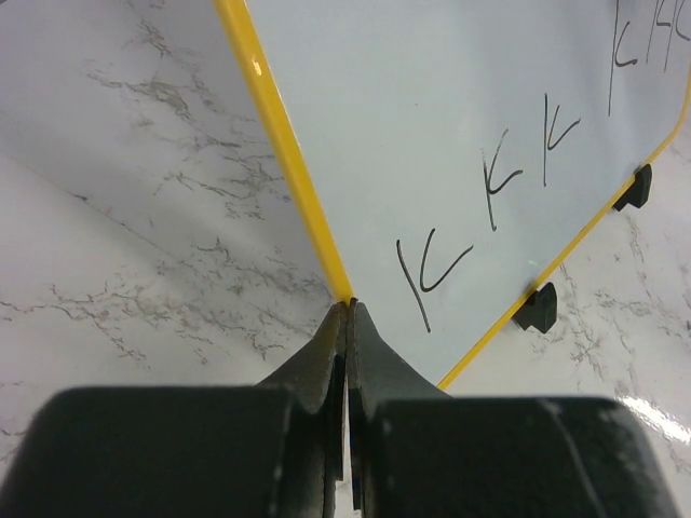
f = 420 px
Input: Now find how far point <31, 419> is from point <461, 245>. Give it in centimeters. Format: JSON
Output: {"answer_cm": 19.0}
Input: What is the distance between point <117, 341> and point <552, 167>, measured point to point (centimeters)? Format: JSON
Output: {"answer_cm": 22.5}
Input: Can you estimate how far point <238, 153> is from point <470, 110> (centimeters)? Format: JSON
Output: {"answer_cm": 12.7}
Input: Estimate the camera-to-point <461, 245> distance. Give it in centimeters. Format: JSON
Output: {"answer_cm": 18.5}
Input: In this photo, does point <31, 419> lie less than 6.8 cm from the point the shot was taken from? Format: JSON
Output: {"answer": false}
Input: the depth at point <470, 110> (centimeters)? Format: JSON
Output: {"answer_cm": 16.4}
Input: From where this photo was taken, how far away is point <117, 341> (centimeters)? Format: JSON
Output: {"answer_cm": 18.5}
